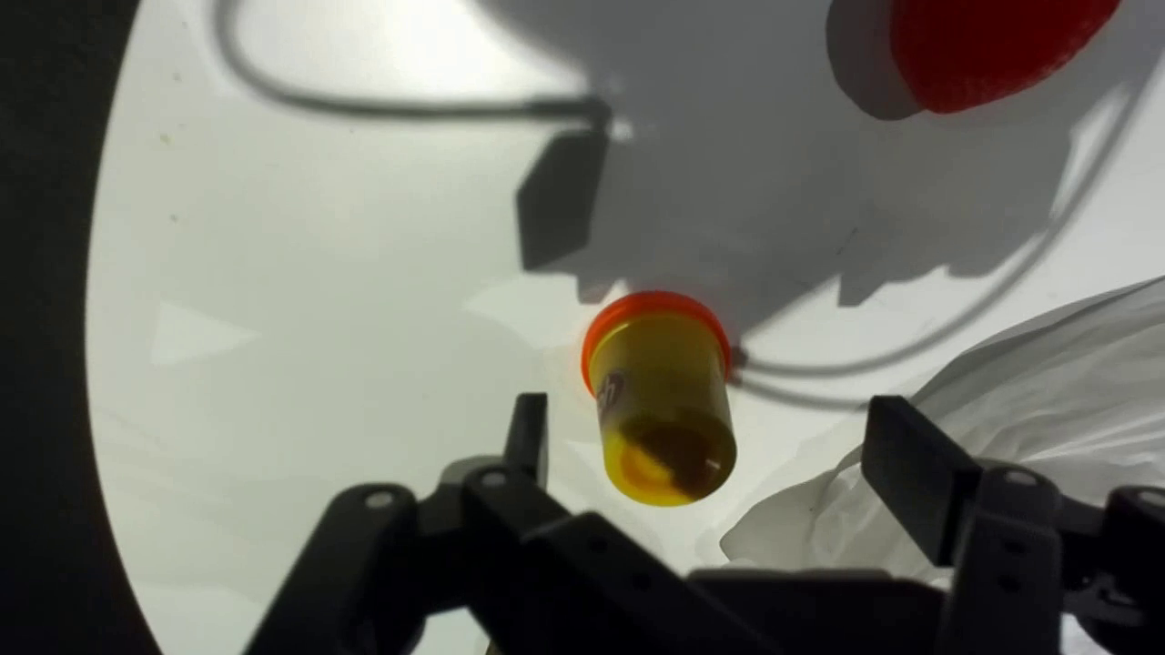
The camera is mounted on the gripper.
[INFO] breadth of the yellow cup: 37 mm
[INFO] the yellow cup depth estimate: 181 mm
